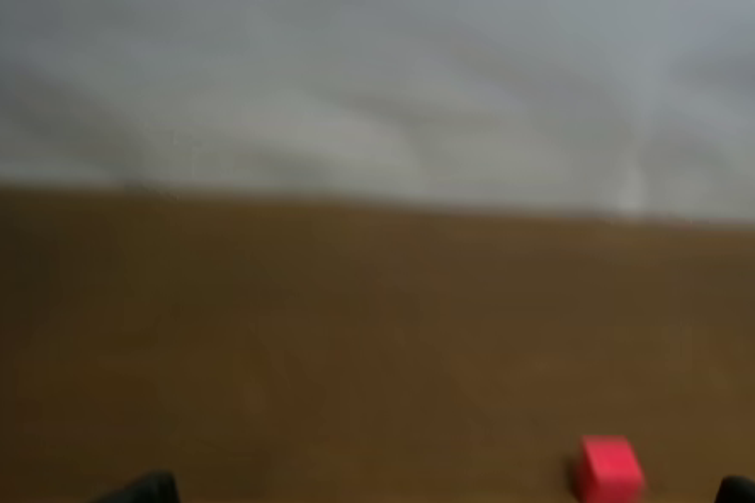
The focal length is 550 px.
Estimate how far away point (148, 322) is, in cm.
40.8
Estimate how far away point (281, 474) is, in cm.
30.6
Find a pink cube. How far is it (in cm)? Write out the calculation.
Position in the image: (611, 474)
Edges: (579, 474), (641, 474)
Size in the image = 641 - 579 = 62 px
Real size ≈ 3.3 cm
Depth = focal length · real size / size in the image = 550 · 3.3 / 62 = 29.3 cm
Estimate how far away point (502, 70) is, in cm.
53.9
